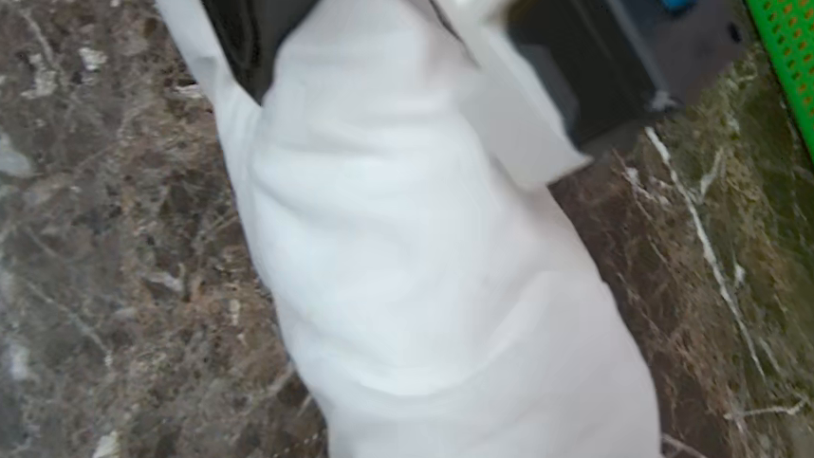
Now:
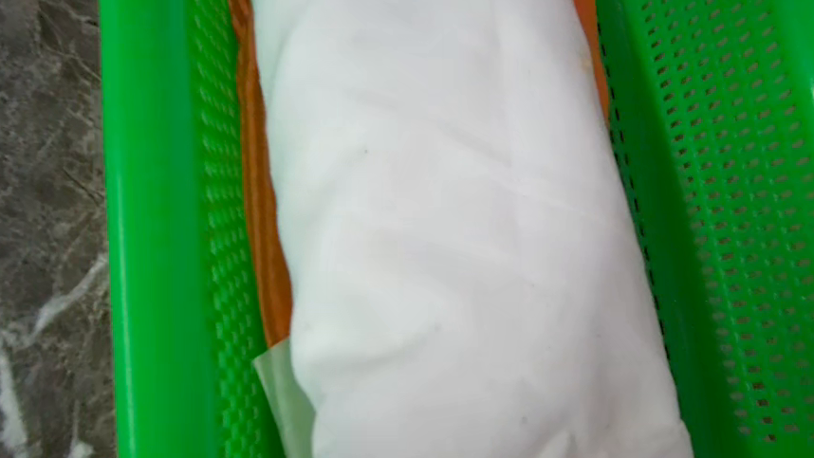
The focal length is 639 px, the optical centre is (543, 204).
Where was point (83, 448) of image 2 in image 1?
[740, 268]
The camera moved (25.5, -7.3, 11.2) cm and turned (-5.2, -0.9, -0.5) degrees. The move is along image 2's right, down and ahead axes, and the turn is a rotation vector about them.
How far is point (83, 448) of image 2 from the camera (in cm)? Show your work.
Same point in image 1: (740, 268)
Lens distortion: small, but non-square pixels can throw off triangulation
Depth ≈ 20.9 cm
